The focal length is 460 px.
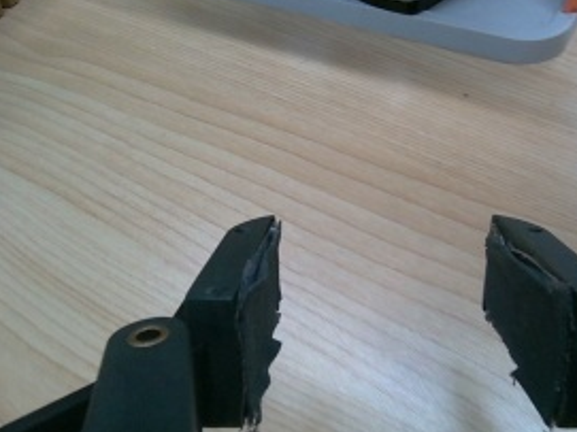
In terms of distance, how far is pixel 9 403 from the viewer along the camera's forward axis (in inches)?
5.98

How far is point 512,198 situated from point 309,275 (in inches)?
3.08

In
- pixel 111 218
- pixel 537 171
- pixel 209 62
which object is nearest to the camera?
pixel 537 171

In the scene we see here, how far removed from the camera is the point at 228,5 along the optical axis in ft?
0.94

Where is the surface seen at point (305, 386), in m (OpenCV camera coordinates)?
(0.005, 0.050, 0.136)

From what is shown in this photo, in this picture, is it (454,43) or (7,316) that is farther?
(454,43)

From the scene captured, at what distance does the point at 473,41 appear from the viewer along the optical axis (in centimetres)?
21.0

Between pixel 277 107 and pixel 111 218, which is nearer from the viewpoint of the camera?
pixel 111 218

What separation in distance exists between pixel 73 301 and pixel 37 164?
0.08 metres

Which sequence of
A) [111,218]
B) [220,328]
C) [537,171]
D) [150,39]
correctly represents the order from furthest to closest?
[150,39] > [111,218] > [537,171] > [220,328]

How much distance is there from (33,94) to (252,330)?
0.24 m

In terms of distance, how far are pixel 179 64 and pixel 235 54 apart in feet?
0.10

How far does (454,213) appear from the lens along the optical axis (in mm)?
161

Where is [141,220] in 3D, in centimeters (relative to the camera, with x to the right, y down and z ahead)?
(-5.7, 0.2, 19.0)

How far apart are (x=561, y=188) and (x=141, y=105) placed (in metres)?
0.19

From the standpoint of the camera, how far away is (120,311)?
165mm

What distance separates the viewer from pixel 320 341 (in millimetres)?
143

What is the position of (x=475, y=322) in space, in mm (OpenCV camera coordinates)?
(57, 33, 136)

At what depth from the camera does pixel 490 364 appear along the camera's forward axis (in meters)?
0.13

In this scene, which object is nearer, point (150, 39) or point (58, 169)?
point (58, 169)

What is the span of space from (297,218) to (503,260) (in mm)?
96

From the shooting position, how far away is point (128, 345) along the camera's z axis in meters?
0.07

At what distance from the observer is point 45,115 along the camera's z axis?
0.25 m
